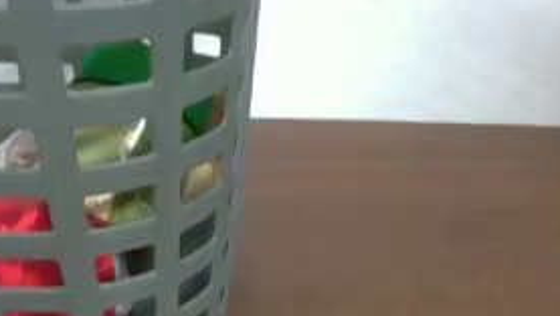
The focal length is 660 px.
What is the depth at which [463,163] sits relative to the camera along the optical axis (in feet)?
1.796

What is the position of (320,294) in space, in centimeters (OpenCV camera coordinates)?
(2.4, 8.2, 38.6)

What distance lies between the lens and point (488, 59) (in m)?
0.602

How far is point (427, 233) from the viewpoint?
44.8 cm

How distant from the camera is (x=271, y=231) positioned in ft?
1.462

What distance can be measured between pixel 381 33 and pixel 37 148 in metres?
0.453

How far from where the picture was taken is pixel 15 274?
214mm

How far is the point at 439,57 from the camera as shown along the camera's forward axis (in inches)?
23.77

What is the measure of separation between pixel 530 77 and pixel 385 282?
0.305m

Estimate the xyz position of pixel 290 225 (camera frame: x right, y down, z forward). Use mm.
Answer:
(7, 48, 454)

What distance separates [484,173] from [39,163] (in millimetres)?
419

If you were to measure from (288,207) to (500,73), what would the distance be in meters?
0.261

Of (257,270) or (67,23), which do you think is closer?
(67,23)

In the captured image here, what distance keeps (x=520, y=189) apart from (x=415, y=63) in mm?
158

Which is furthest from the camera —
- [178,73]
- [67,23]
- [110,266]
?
[110,266]

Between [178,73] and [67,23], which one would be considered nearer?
[67,23]

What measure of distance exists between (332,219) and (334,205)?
20 mm

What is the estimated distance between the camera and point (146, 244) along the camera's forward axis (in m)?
0.214

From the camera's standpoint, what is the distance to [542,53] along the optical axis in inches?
23.60

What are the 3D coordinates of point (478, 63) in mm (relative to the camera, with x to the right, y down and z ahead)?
(178, -83, 605)

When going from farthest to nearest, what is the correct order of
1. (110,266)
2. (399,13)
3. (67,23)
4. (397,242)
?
(399,13)
(397,242)
(110,266)
(67,23)

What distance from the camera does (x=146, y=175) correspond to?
7.87 inches

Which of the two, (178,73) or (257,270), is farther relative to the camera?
(257,270)
